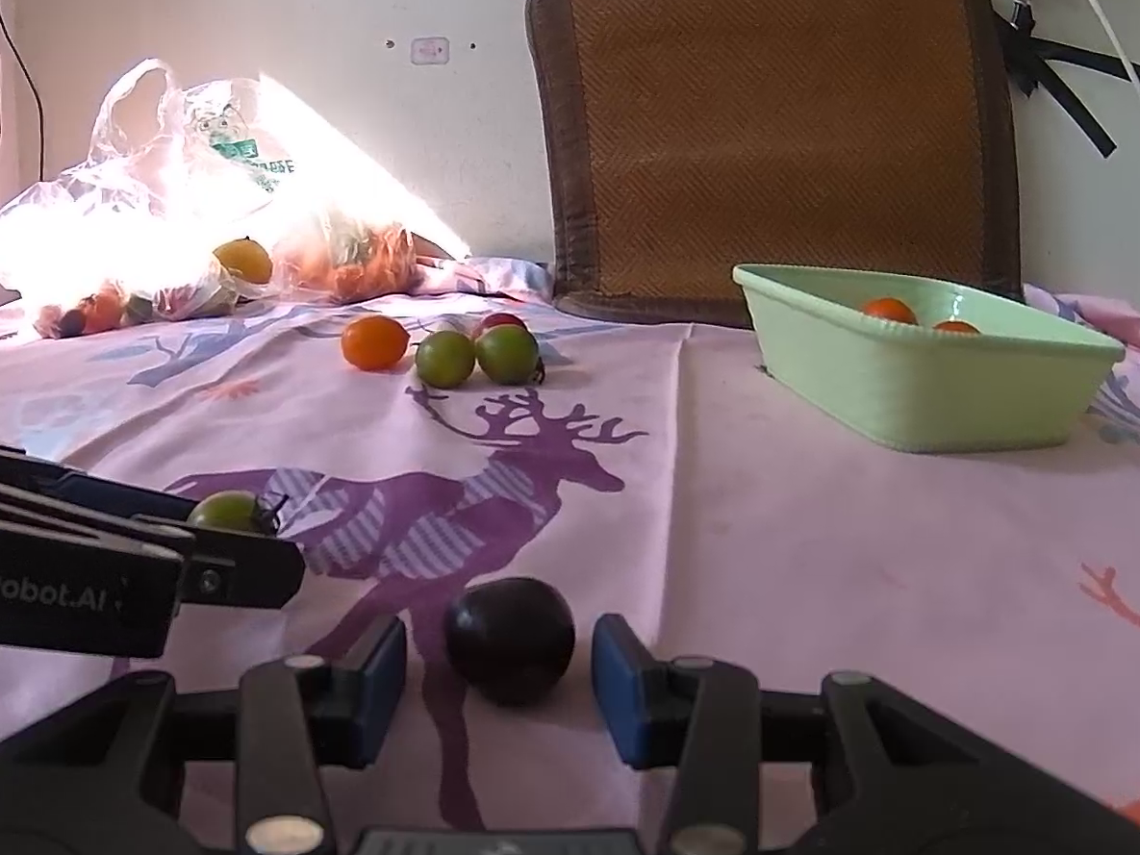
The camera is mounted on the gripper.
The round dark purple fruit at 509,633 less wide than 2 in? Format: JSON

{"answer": true}

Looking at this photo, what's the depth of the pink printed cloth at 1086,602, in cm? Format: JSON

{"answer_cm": 16.2}

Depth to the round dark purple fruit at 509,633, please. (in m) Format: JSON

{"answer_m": 0.138}

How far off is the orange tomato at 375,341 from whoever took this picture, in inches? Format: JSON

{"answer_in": 14.2}

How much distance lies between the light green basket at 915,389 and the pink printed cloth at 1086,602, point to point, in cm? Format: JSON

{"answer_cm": 10.8}

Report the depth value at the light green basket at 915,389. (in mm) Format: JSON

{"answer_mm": 241}

